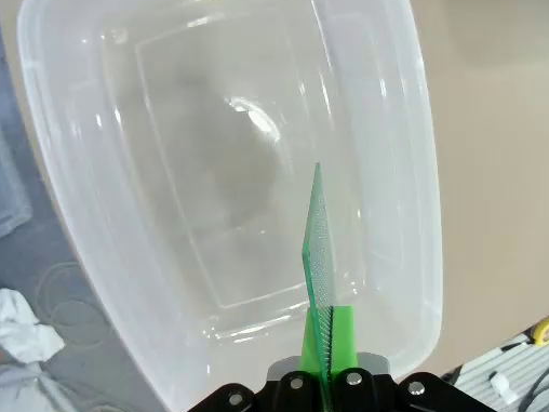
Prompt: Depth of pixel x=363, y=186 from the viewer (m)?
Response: 0.33 m

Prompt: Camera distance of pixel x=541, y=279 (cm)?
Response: 42 cm

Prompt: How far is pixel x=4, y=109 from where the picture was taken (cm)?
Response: 107 cm

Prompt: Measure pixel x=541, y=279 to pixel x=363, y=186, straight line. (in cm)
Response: 31 cm

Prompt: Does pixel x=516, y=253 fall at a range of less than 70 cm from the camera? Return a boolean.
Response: true

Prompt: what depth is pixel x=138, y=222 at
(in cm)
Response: 30 cm

